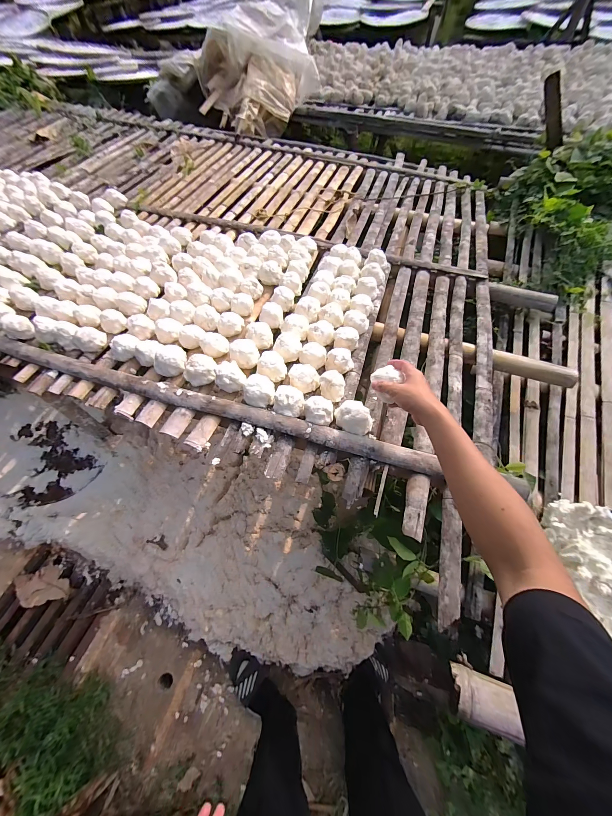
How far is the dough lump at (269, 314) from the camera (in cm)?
86.3
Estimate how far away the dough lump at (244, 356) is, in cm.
77.0
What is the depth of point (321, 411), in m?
0.649
